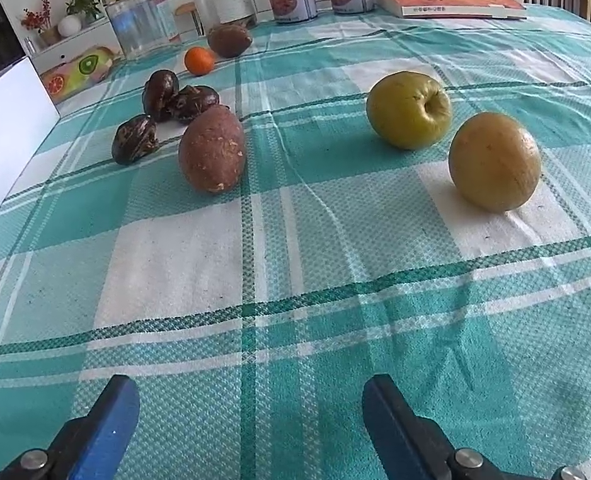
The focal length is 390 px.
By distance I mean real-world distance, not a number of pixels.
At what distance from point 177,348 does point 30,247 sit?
16.0 centimetres

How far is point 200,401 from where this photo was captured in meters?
0.13

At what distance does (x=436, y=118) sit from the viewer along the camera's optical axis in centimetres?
20.4

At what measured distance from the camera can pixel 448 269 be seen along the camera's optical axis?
0.16 meters

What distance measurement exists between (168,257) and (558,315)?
0.617 ft

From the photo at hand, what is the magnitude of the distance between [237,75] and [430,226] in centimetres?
27.4

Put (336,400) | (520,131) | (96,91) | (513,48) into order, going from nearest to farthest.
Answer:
1. (336,400)
2. (520,131)
3. (513,48)
4. (96,91)

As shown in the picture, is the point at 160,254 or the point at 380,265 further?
the point at 160,254

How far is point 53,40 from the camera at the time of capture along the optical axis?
7.583 ft

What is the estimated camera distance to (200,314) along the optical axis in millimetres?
164

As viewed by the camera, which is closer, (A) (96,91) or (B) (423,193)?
(B) (423,193)

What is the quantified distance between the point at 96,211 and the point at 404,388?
22.1 centimetres

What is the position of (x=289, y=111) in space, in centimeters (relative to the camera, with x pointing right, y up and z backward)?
(-0.3, 9.7, -28.2)

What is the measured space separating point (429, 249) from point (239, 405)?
0.11 m

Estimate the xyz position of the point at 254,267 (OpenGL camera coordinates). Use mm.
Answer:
(-19, -13, -178)

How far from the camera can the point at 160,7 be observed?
1.497ft

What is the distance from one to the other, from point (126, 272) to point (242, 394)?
0.10 m

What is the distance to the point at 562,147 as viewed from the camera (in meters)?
0.21

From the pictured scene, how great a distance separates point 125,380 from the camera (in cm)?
9.8

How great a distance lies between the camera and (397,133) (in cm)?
21.1

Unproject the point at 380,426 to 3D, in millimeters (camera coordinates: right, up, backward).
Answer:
(24, -49, -95)

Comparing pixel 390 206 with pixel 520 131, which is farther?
pixel 390 206

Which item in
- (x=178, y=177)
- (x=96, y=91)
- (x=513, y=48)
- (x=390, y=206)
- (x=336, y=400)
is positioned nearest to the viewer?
(x=336, y=400)
